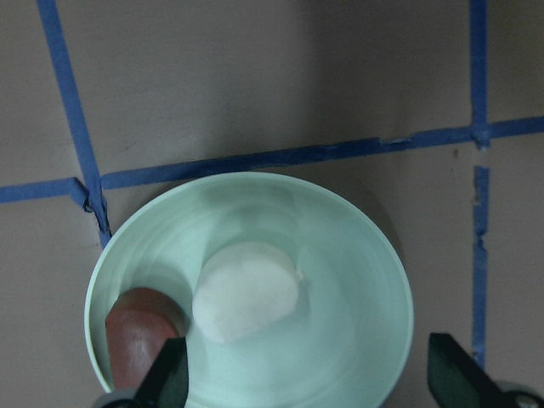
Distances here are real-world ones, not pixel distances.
Straight-line distance, the spot at (266,240) to the spot at (350,142): 8.0 cm.
The picture puts the spot at (243,34) at a depth of 21.9 cm.
Judging by eye, the spot at (364,229) is 22.9 cm from the camera.
The spot at (283,381) has a depth from the camera of 27.9 cm.
